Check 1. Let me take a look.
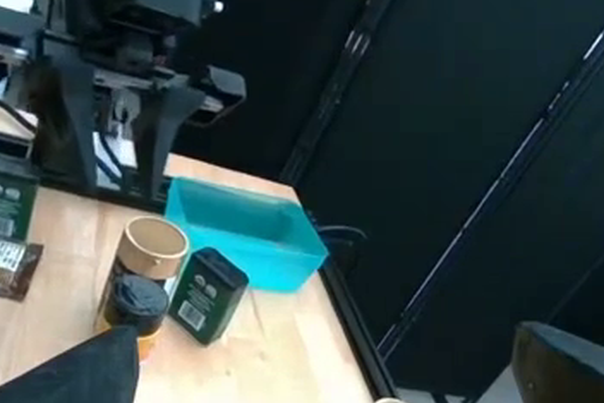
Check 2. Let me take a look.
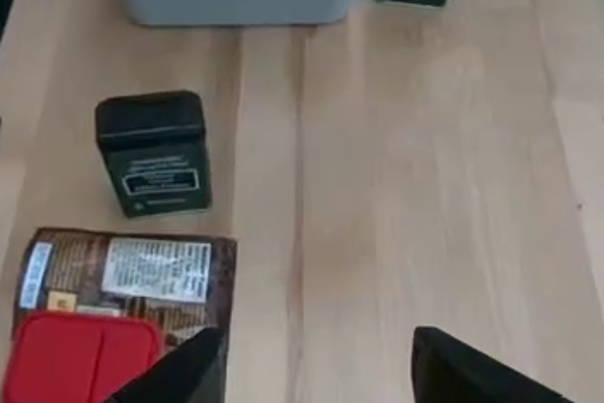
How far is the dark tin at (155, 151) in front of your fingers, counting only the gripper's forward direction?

20.5 centimetres in the pointing direction.

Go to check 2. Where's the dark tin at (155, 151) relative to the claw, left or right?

Left for the dark tin at (155, 151).

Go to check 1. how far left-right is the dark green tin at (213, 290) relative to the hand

Approximately 6.2 centimetres to the left.

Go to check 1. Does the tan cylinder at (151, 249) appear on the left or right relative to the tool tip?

Going by the photo, left.

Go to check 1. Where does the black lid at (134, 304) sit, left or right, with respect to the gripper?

Left, judging by the image.

